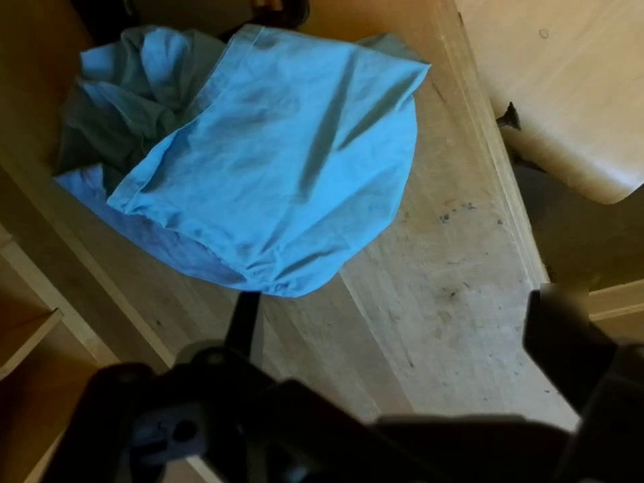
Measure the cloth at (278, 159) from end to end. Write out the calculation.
Real size ~ 32.0 cm
Opposite edges: (62, 136), (407, 173)
Apparent size = sqrt((407 - 62)**2 + (173 - 136)**2) = 347 px
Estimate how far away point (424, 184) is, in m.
0.45
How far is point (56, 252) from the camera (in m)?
0.58
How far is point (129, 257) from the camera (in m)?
0.58
